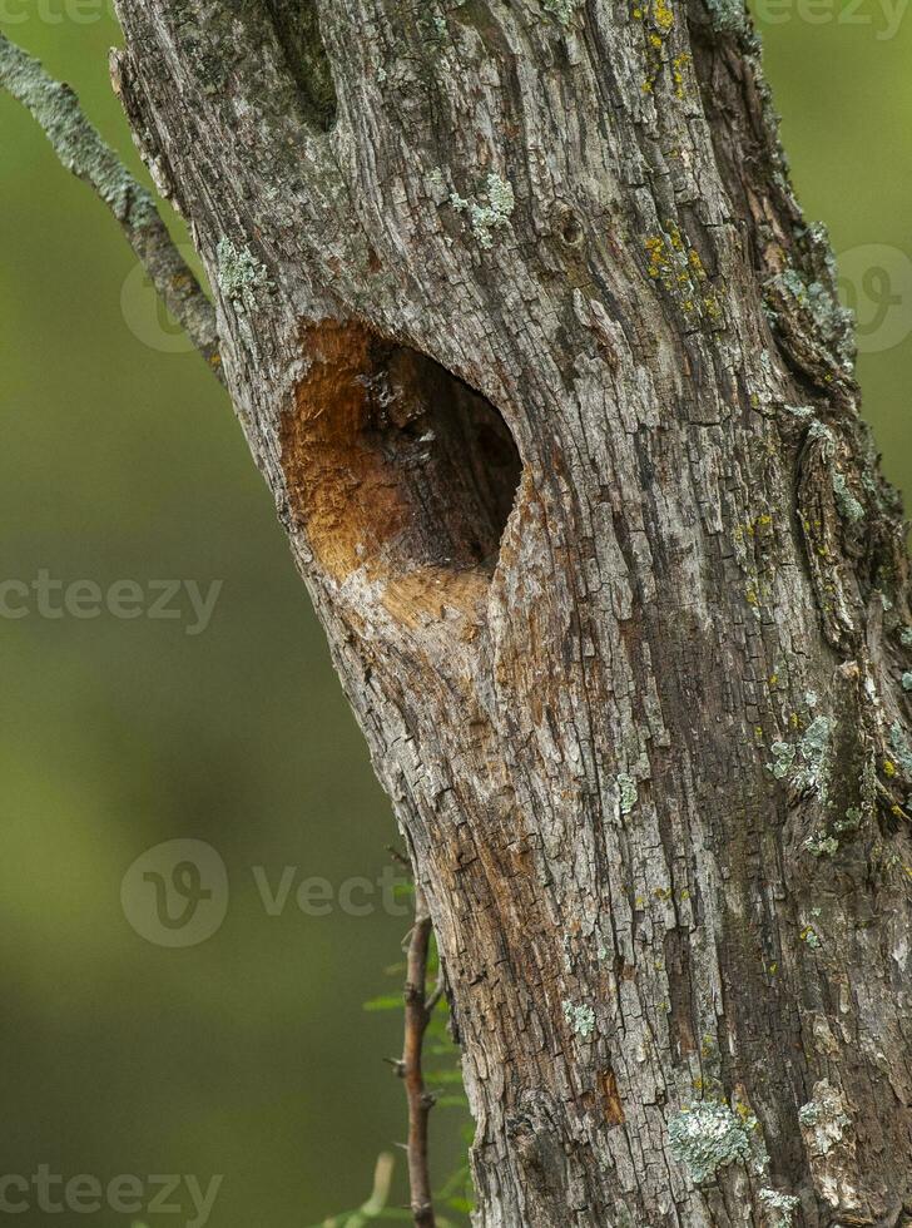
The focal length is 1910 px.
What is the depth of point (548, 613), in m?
0.49
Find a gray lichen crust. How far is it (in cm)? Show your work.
Location: (709, 1139)
Opposite edges: (670, 1144), (749, 1133)
Size in the image = sqrt((749 - 670)^2 + (1144 - 1133)^2) = 80 px
Actual size ≈ 2.0 cm
Distance = focal length * actual size / size in the image = 1910 * 2.0 / 80 = 47.8 cm
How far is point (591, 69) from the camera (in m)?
0.49
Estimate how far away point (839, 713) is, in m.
0.49
